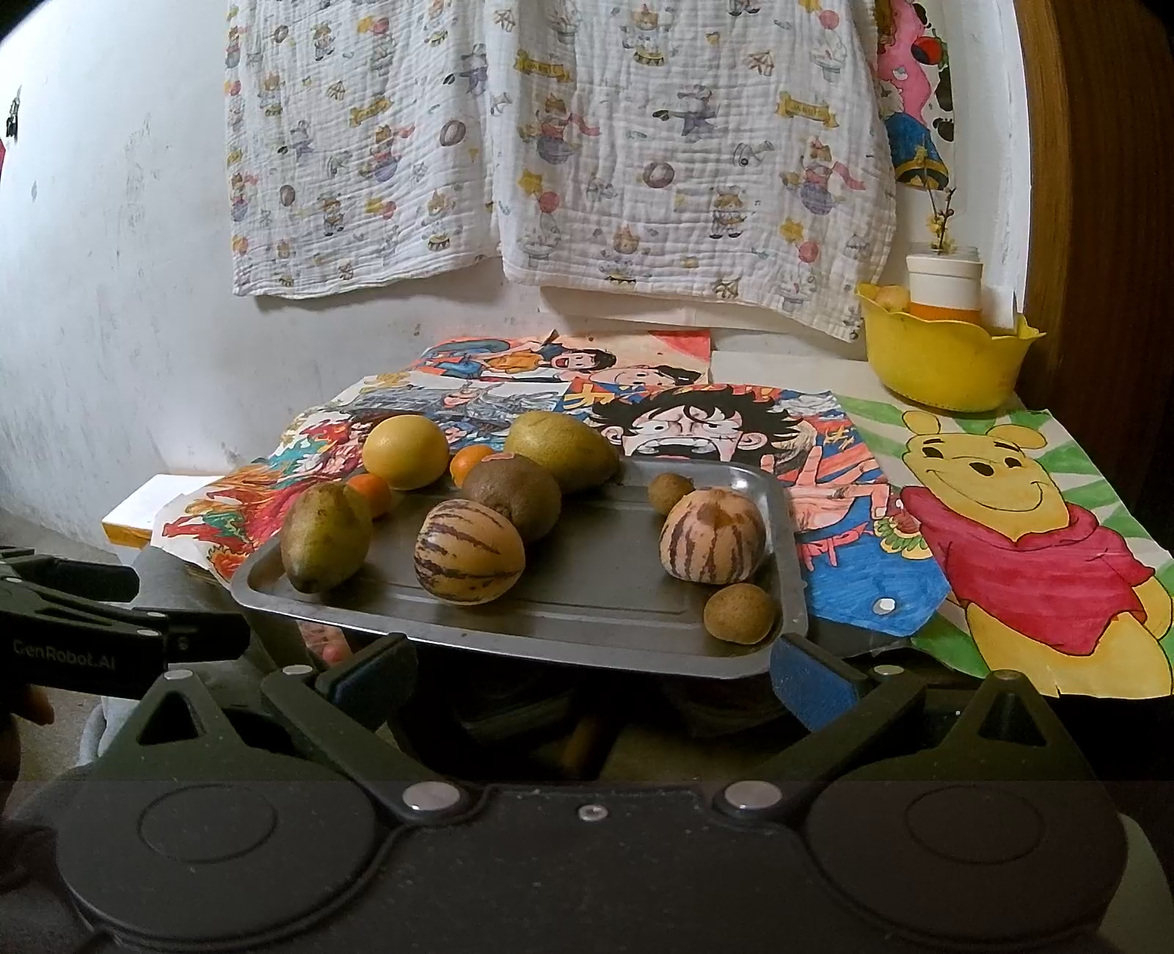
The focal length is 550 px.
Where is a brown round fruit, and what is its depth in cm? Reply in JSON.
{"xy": [739, 614], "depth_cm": 21.8}
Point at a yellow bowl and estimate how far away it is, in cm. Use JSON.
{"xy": [952, 365], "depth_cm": 41.8}
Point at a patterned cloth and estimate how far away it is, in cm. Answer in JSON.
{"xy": [687, 147], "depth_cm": 51.8}
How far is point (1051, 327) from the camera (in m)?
0.413
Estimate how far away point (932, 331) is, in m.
0.408
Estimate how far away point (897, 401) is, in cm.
49.7
